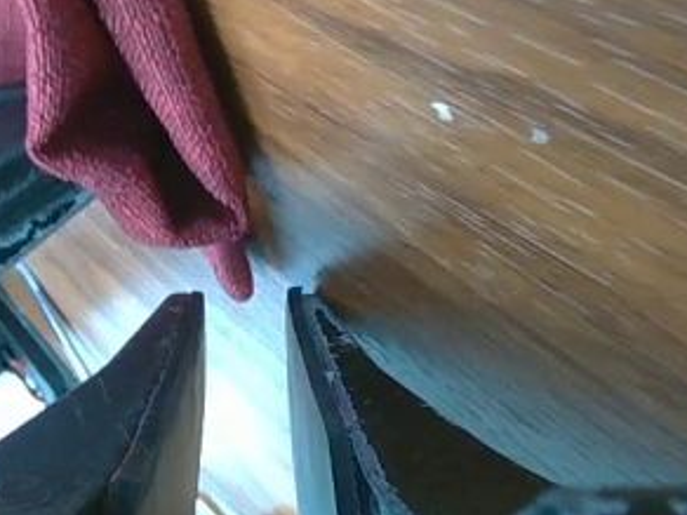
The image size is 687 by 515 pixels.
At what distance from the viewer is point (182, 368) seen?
0.110m

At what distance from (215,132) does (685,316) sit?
0.068 metres

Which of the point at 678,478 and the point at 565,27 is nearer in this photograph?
the point at 678,478

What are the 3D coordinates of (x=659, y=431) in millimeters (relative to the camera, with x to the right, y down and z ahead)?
(31, 17, 95)

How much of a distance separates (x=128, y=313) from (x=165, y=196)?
15.0 centimetres

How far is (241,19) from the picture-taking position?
0.370 feet

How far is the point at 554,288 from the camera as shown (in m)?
0.095

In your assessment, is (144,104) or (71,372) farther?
(71,372)

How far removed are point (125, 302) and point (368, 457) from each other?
198 millimetres

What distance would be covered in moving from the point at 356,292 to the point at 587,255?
5.0 centimetres

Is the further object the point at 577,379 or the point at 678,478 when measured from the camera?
the point at 577,379

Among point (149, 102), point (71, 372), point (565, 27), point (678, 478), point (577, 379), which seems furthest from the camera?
point (71, 372)

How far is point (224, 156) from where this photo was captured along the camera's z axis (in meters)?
0.128

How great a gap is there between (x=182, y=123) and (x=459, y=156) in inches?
1.77

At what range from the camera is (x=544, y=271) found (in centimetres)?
9.5

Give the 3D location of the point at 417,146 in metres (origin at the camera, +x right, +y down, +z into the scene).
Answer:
(0.008, -0.012, 0.099)

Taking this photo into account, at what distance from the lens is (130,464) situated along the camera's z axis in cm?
7.9

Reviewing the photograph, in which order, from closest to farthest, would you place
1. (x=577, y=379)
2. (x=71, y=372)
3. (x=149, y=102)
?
(x=577, y=379)
(x=149, y=102)
(x=71, y=372)

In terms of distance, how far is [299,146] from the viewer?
0.395 feet

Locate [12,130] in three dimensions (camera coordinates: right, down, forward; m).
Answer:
(-0.052, -0.020, 0.140)

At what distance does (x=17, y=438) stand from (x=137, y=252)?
0.141 meters

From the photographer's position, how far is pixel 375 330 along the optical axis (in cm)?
13.6

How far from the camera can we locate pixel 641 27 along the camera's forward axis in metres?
0.067
